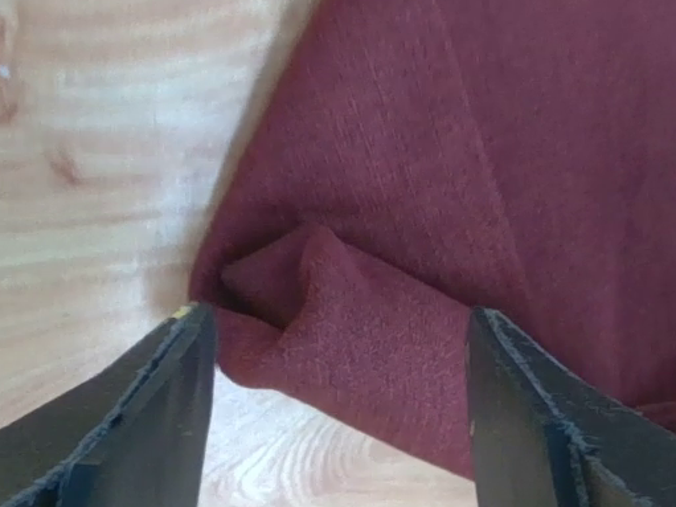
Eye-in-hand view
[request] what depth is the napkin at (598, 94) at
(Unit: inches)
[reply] Around 10.8 in.
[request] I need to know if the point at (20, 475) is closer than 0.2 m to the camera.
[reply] yes
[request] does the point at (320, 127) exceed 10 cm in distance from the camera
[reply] yes
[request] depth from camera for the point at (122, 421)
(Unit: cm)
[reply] Its depth is about 9.4 cm.
